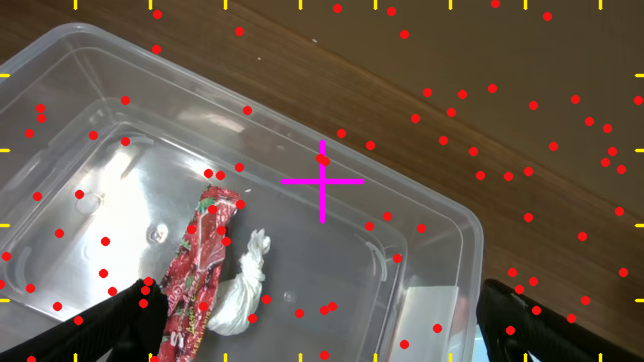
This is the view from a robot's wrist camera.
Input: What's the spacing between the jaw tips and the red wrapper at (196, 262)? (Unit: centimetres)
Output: 18.0
